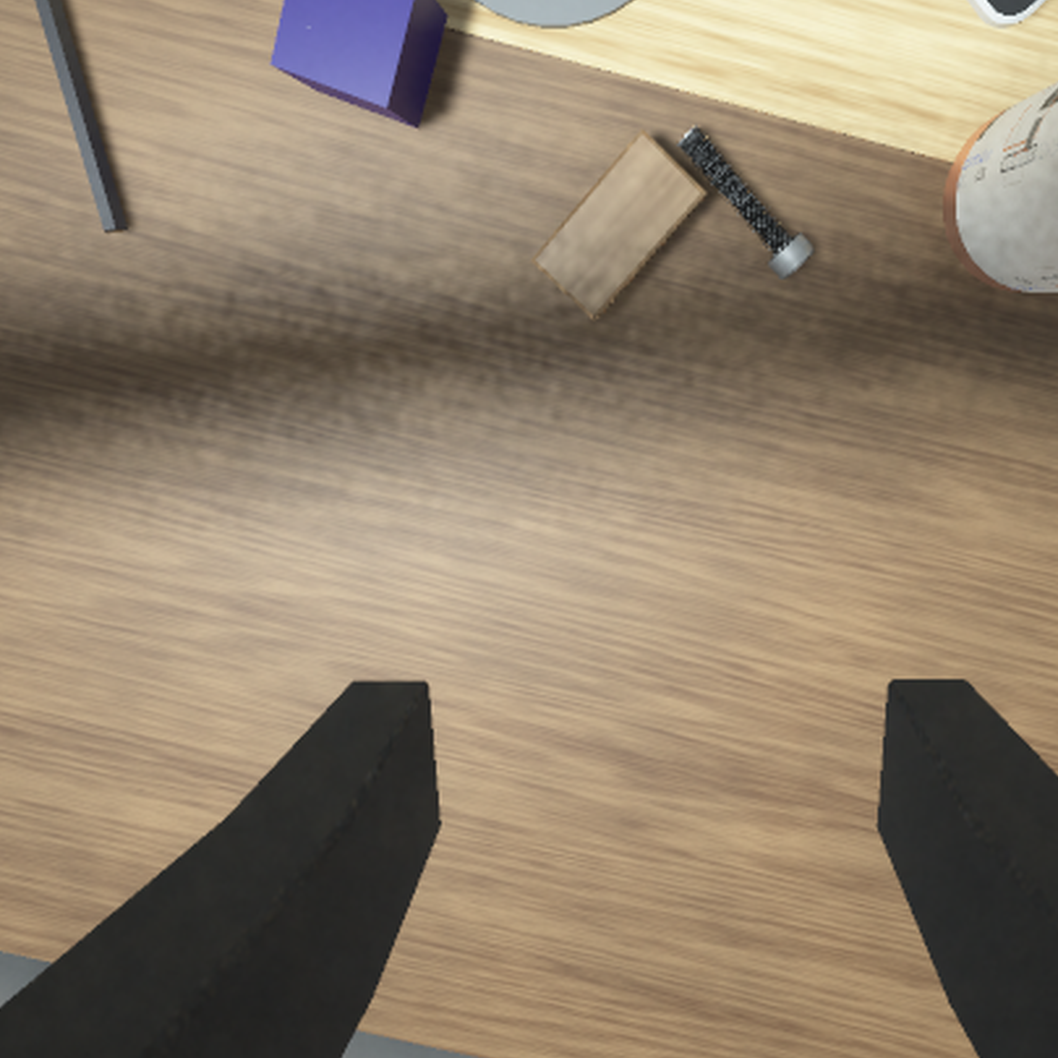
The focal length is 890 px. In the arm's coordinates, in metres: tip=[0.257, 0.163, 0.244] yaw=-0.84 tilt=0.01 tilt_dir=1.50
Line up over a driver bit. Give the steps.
Driver bit: pixel (79, 108)
Going straight down, the gripper lands at: (661, 424)
Offset right in the image ~ -0.202 m
Offset up in the image ~ 0.114 m
Image right, in the arm's axes = (cos(yaw), sin(yaw)) = (cos(-0.84), sin(-0.84)) = (0.667, -0.745)
Image up, in the arm's axes = (-sin(yaw), cos(yaw)) = (0.745, 0.667)
Move = offset right * image right + offset up * image up = -0.202 * (0.667, -0.745) + 0.114 * (0.745, 0.667) = (-0.050, 0.227) m
Goal = tip + move = (0.257, 0.163) + (-0.050, 0.227) = (0.207, 0.390) m
Distance to move = sqrt((-0.050)**2 + 0.227**2) = 0.232 m
Lined up before moving (within 0.02 m)? 0.232 >= 0.02, so no
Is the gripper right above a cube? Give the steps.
Cube: pixel (359, 30)
Going straight down, the gripper lands at: (661, 424)
Offset right in the image ~ -0.091 m
Offset up in the image ~ 0.127 m
Image right, in the arm's axes = (cos(yaw), sin(yaw)) = (cos(-0.84), sin(-0.84)) = (0.667, -0.745)
Image up, in the arm's axes = (-sin(yaw), cos(yaw)) = (0.745, 0.667)
Move = offset right * image right + offset up * image up = -0.091 * (0.667, -0.745) + 0.127 * (0.745, 0.667) = (0.034, 0.153) m
Goal = tip + move = (0.257, 0.163) + (0.034, 0.153) = (0.291, 0.316) m
Distance to move = sqrt(0.034**2 + 0.153**2) = 0.157 m
Lined up (within 0.02 m)? 0.157 >= 0.02, so no
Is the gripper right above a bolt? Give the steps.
Bolt: pixel (748, 205)
Going straight down, the gripper lands at: (661, 424)
Offset right in the image ~ 0.030 m
Offset up in the image ~ 0.077 m
Image right, in the arm's axes = (cos(yaw), sin(yaw)) = (cos(-0.84), sin(-0.84)) = (0.667, -0.745)
Image up, in the arm's axes = (-sin(yaw), cos(yaw)) = (0.745, 0.667)
Move = offset right * image right + offset up * image up = 0.030 * (0.667, -0.745) + 0.077 * (0.745, 0.667) = (0.077, 0.029) m
Goal = tip + move = (0.257, 0.163) + (0.077, 0.029) = (0.334, 0.192) m
Distance to move = sqrt(0.077**2 + 0.029**2) = 0.082 m
Lined up (within 0.02 m)? 0.082 >= 0.02, so no
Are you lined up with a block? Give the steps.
Block: pixel (617, 225)
Going straight down, the gripper lands at: (661, 424)
Offset right in the image ~ -0.014 m
Offset up in the image ~ 0.071 m
Image right, in the arm's axes = (cos(yaw), sin(yaw)) = (cos(-0.84), sin(-0.84)) = (0.667, -0.745)
Image up, in the arm's axes = (-sin(yaw), cos(yaw)) = (0.745, 0.667)
Move = offset right * image right + offset up * image up = -0.014 * (0.667, -0.745) + 0.071 * (0.745, 0.667) = (0.044, 0.058) m
Goal = tip + move = (0.257, 0.163) + (0.044, 0.058) = (0.301, 0.221) m
Distance to move = sqrt(0.044**2 + 0.058**2) = 0.073 m
Lined up (within 0.02 m)? 0.073 >= 0.02, so no
